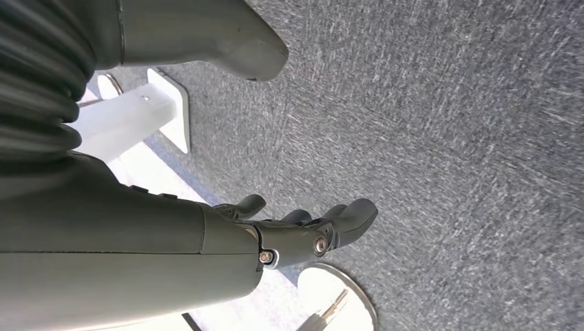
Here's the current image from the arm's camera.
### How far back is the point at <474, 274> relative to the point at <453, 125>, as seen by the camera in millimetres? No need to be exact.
Around 99 mm deeper.

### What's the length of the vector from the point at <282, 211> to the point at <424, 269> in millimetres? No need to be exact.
I get 531 mm.

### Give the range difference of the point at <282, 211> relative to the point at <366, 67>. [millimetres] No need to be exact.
452 mm more distance.

